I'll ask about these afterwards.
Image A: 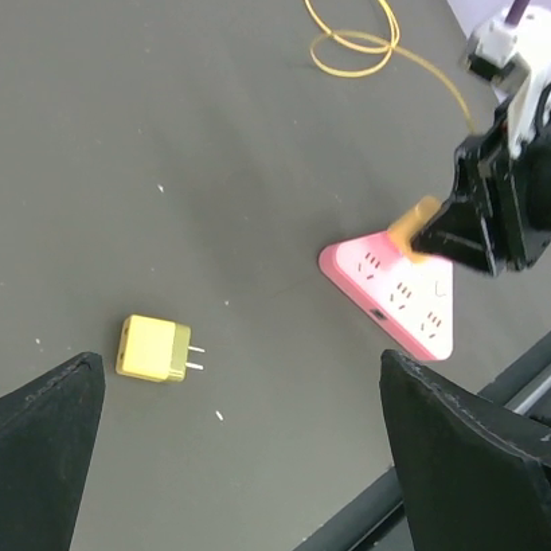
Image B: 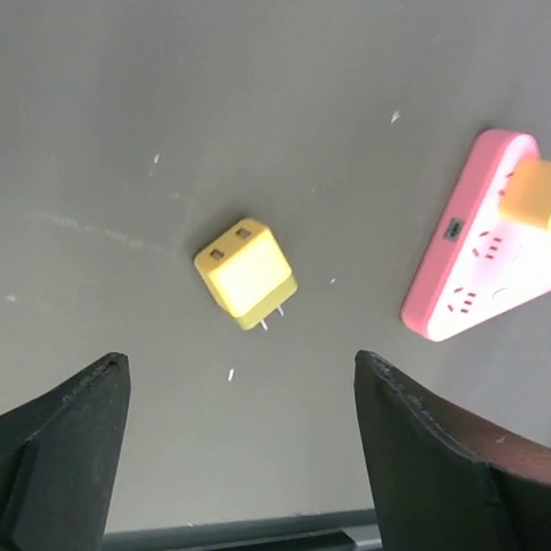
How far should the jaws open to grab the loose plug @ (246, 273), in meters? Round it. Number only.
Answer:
0.04
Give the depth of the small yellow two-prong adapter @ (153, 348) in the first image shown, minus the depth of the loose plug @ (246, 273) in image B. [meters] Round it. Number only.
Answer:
0.09
